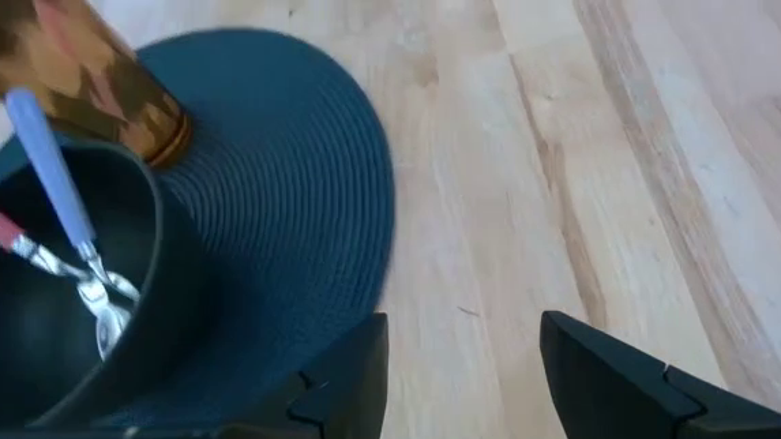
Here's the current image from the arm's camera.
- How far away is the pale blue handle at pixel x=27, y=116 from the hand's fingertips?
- 24.6 cm
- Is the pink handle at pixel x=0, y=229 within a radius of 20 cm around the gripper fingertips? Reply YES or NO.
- NO
